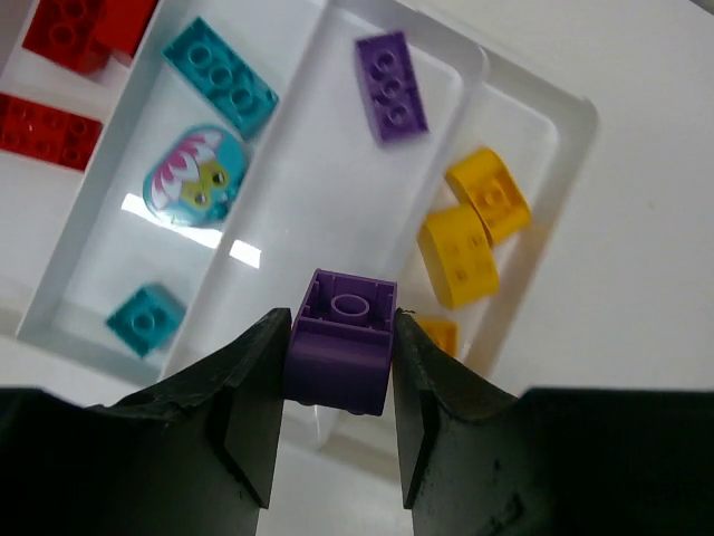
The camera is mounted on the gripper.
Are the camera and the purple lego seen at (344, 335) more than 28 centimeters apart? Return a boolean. False
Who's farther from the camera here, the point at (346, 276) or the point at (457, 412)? Looking at the point at (346, 276) and the point at (457, 412), the one further back is the point at (346, 276).
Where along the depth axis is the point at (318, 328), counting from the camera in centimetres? The depth of the point at (318, 328) is 13.5 centimeters.
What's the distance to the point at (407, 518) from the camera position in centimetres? The image puts the point at (407, 518) at a depth of 8.8 centimeters.
